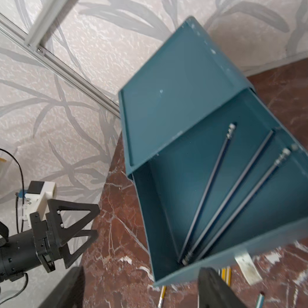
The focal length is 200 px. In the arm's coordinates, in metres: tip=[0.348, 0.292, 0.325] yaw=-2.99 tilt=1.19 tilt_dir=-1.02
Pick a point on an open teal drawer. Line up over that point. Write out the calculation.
Open teal drawer: pixel (276, 237)
Where the gripper would land: (294, 291)
Error right in the picture ≈ 0.036 m (as if seen from straight overhead; perspective puts the point's pixel left of the landing spot)
Error up in the picture ≈ 0.032 m
Picture right, in the arm's axes = (cos(yaw), sin(yaw)) = (cos(-2.99), sin(-2.99)) = (-0.989, -0.151)
Picture up, in the arm's axes = (-sin(yaw), cos(yaw)) = (0.151, -0.989)
Move = error right × picture right + error up × picture up = 0.036 × (-0.989, -0.151) + 0.032 × (0.151, -0.989) = (-0.031, -0.037) m
Goal = tip + move = (0.348, 0.292) + (-0.031, -0.037) = (0.317, 0.255) m
Length of the move = √((-0.031)² + (-0.037)²) = 0.048 m
Lined up to begin with (within 0.02 m)? 0.048 ≥ 0.02, so no
